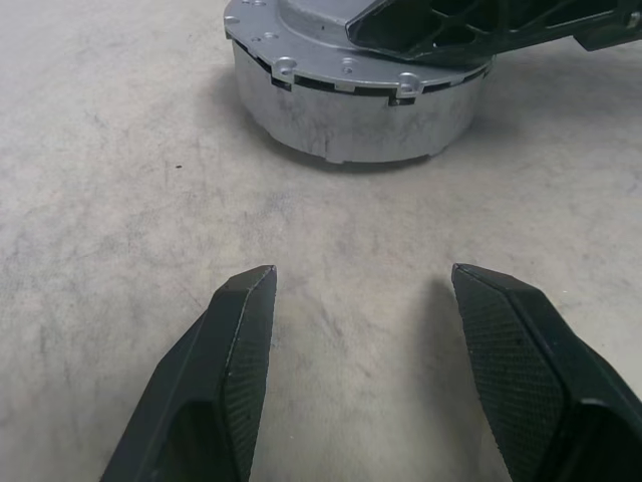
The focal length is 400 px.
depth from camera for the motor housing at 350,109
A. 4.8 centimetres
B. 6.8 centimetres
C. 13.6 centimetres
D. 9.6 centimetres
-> D
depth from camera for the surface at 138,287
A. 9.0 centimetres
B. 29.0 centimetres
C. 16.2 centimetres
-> A
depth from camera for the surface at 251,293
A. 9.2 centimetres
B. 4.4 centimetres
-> A
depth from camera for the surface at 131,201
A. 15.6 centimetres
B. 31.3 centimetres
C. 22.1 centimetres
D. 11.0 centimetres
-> D
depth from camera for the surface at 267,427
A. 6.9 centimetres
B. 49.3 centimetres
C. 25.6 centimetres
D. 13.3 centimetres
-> A
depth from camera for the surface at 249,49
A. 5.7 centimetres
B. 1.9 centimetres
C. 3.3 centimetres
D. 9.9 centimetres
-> D
